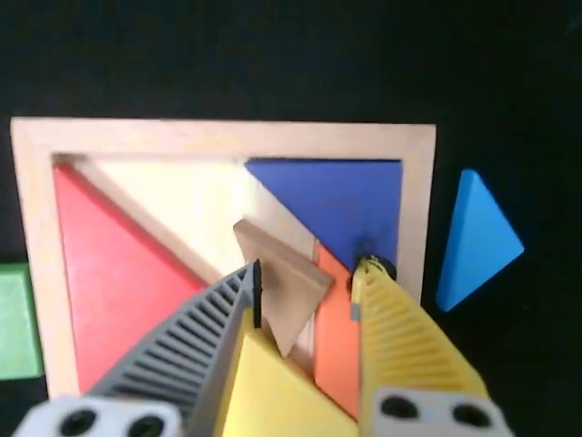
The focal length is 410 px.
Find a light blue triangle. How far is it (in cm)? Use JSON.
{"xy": [477, 237], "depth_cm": 12.9}
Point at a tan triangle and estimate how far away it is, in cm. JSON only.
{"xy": [284, 295], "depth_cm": 12.7}
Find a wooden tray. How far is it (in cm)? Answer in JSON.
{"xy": [219, 137], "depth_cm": 11.6}
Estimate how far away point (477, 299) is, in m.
0.136
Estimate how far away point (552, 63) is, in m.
0.118
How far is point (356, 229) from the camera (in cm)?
12.6
